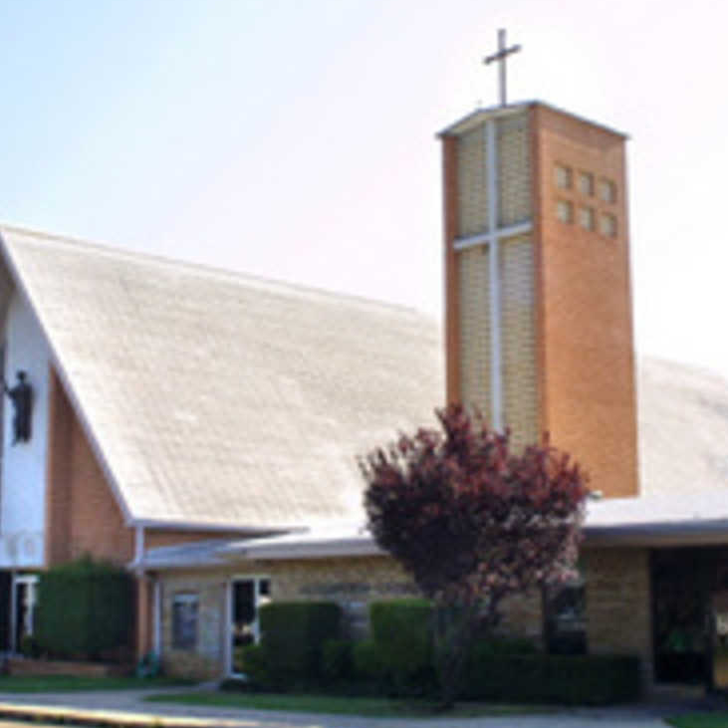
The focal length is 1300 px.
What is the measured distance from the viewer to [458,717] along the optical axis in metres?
17.2

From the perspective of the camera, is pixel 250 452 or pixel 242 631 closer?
pixel 242 631

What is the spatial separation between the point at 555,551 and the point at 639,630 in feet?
7.88

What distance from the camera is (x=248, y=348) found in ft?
119

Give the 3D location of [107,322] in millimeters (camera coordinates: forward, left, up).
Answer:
(33202, 6547, 1066)

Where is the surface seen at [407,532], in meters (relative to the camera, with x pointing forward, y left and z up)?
(17.86, -0.60, -2.31)

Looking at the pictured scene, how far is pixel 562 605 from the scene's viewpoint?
20247 mm

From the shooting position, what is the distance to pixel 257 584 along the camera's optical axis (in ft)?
83.7

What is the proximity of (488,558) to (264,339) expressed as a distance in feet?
66.2

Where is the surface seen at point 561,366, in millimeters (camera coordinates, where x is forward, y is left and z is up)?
(27159, -4105, -62)

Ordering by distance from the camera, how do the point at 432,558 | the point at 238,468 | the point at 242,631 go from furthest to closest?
the point at 238,468 → the point at 242,631 → the point at 432,558

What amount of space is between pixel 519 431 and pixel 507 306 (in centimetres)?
278

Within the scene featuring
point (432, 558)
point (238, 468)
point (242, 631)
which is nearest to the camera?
point (432, 558)

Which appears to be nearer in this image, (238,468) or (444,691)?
(444,691)

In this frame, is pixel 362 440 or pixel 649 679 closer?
pixel 649 679

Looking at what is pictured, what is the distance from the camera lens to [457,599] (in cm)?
1804

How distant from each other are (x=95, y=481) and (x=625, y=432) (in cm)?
1260

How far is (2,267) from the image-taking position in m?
35.0

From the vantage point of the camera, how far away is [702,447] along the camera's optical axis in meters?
43.4

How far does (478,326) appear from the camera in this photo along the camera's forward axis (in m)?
28.5

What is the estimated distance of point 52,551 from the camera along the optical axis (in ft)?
104

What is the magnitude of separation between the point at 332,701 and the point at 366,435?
1600 cm

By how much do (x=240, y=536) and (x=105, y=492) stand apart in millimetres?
3467
